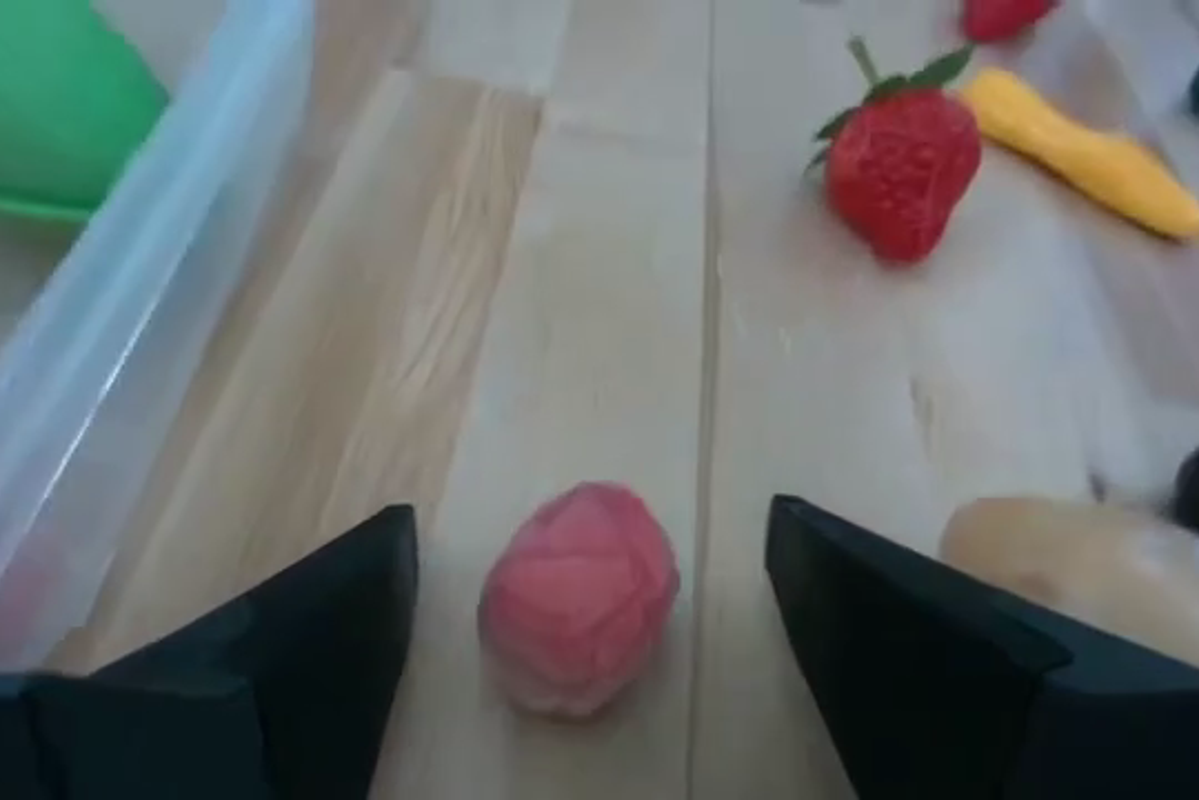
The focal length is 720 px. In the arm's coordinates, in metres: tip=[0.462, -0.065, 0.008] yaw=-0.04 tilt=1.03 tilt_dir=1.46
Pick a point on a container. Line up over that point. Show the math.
Container: at (9, 363)
Spot straight below the gripper: (588, 533)
Offset right in the image ≈ -0.065 m
Offset up in the image ≈ -0.008 m, ignoring height (the point only appears above the landing spot because of the viewpoint)
Image right, in the arm's axes = (cos(yaw), sin(yaw)) = (cos(-0.04), sin(-0.04)) = (0.999, -0.040)
Image up, in the arm's axes = (-sin(yaw), cos(yaw)) = (0.040, 0.999)
Move = offset right × image right + offset up × image up = -0.065 × (0.999, -0.040) + (-0.008) × (0.040, 0.999) = (-0.065, -0.005) m
Target = tip + move = (0.462, -0.065) + (-0.065, -0.005) = (0.397, -0.070) m
Distance to move = √((-0.065)² + (-0.005)²) = 0.065 m
Lined up before moving (within 0.02 m)? 0.065 ≥ 0.02, so no
